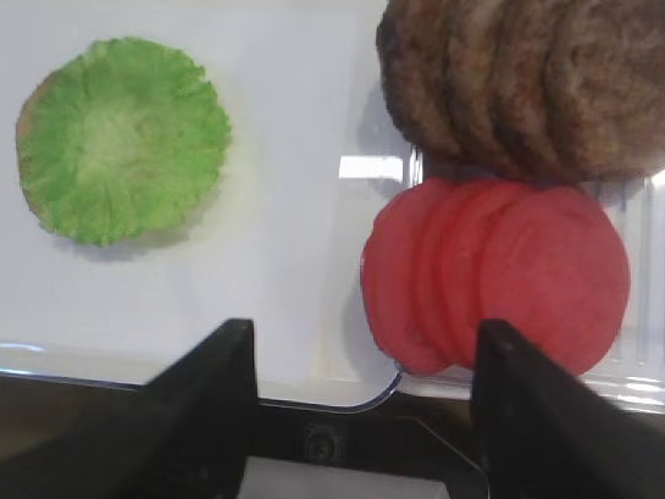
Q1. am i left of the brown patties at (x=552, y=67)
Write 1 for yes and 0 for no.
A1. 1

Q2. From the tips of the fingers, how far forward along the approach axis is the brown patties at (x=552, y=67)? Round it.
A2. 13 centimetres

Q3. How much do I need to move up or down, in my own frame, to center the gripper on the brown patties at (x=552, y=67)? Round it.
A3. up 5 centimetres

